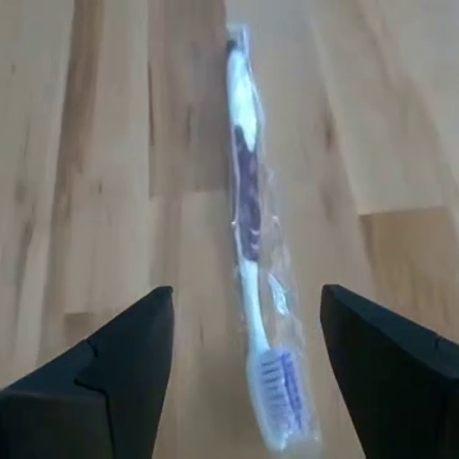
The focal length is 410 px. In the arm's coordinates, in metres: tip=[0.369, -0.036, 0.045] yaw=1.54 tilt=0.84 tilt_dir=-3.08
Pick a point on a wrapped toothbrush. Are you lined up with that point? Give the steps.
Wrapped toothbrush: at (253, 281)
Spot straight below the gripper: (256, 341)
Offset right in the image ≈ -0.001 m
Offset up in the image ≈ 0.024 m
Image right, in the arm's axes = (cos(yaw), sin(yaw)) = (cos(1.54), sin(1.54)) = (0.031, 1.000)
Image up, in the arm's axes = (-sin(yaw), cos(yaw)) = (-1.000, 0.031)
Move = offset right × image right + offset up × image up = -0.001 × (0.031, 1.000) + 0.024 × (-1.000, 0.031) = (-0.024, 0.000) m
Goal = tip + move = (0.369, -0.036) + (-0.024, 0.000) = (0.345, -0.036) m
Length of the move = √((-0.024)² + 0.000²) = 0.024 m
Lined up (within 0.02 m)? 0.024 ≥ 0.02, so no
